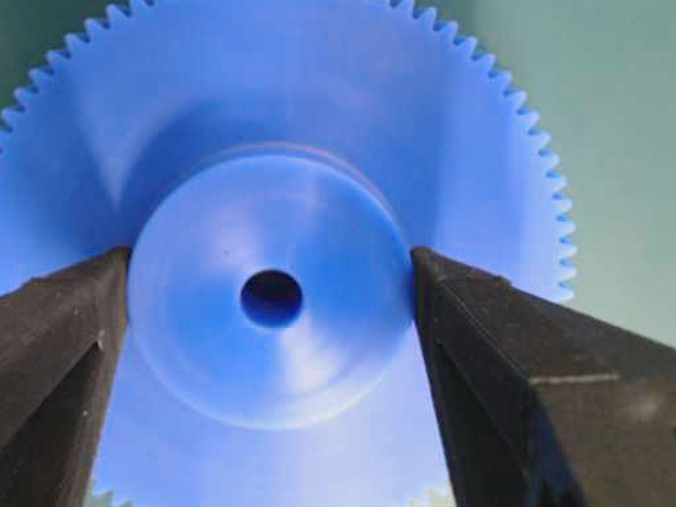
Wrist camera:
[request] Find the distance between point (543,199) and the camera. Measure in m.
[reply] 0.166 m
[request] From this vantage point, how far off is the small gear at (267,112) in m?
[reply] 0.154 m
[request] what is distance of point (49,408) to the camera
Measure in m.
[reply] 0.129 m
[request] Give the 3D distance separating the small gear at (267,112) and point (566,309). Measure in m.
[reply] 0.064 m
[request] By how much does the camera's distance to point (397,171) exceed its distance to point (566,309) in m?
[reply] 0.033 m
